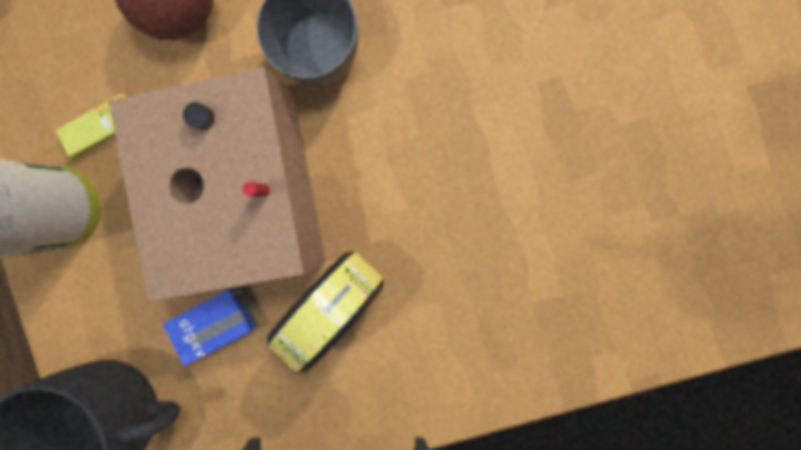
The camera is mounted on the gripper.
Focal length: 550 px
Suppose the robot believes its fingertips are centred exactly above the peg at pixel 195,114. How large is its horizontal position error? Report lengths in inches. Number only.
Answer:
6
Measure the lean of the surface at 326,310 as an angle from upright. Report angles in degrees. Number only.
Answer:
75
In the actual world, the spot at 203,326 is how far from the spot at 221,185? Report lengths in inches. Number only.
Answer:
5
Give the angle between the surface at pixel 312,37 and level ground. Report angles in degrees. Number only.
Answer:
0
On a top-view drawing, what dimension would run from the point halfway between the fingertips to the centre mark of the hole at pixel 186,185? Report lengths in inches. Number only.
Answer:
6
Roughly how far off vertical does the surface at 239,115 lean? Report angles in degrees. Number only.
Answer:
90
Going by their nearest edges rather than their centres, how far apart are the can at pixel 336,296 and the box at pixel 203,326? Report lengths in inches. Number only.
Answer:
1
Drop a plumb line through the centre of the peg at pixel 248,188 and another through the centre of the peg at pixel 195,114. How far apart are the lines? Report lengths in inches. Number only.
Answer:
2
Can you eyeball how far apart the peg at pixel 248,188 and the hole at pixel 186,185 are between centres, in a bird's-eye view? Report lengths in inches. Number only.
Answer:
2
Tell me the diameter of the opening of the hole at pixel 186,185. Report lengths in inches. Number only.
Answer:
1
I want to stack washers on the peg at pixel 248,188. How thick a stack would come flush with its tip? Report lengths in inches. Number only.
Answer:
1
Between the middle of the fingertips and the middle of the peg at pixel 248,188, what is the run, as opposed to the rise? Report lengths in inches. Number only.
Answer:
4
